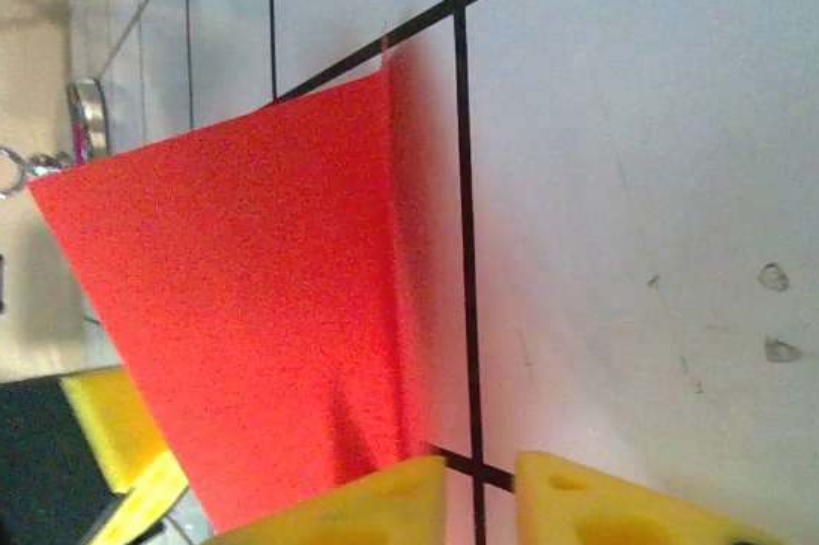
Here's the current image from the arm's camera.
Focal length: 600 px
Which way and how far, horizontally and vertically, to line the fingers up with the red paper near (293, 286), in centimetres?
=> left: 4.3 / up: 0.5
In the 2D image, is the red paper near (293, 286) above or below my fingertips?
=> above
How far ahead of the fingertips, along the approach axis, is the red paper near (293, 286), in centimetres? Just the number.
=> 5.6
